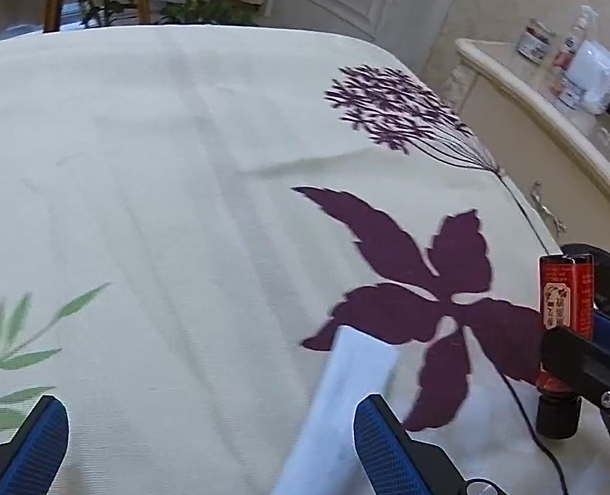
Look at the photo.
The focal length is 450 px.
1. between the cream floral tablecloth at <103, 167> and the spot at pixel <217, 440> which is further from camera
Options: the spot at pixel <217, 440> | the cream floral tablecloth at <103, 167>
the cream floral tablecloth at <103, 167>
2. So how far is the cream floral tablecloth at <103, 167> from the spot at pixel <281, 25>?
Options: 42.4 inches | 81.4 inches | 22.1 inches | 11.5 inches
81.4 inches
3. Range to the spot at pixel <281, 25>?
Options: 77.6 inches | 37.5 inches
77.6 inches
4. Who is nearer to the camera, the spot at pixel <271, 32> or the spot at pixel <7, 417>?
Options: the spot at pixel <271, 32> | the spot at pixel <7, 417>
the spot at pixel <7, 417>
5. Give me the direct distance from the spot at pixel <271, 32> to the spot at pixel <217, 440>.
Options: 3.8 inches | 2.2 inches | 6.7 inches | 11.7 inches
11.7 inches
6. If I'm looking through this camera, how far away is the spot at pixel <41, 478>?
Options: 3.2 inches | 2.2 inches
3.2 inches
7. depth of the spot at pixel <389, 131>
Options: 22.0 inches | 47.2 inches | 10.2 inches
10.2 inches
